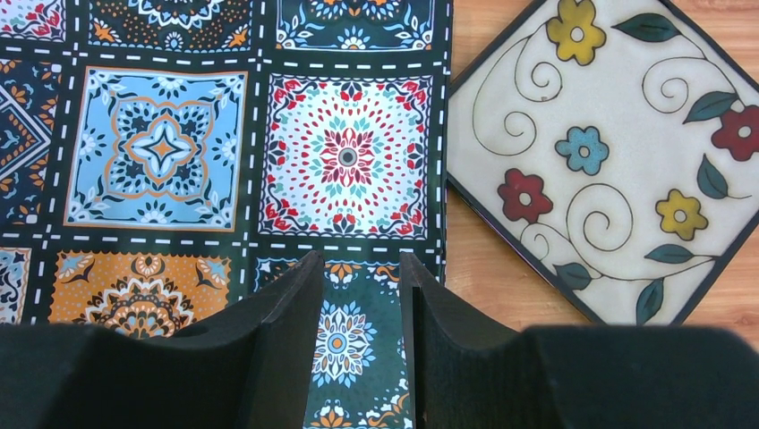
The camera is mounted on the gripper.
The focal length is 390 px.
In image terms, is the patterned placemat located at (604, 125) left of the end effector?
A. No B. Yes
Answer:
A.
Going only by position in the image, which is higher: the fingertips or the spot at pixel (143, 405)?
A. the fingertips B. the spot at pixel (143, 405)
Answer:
A.
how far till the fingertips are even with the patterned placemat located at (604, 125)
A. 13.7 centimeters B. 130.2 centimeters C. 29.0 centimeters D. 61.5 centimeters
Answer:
A.
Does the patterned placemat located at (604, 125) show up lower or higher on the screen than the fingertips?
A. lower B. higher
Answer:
B.
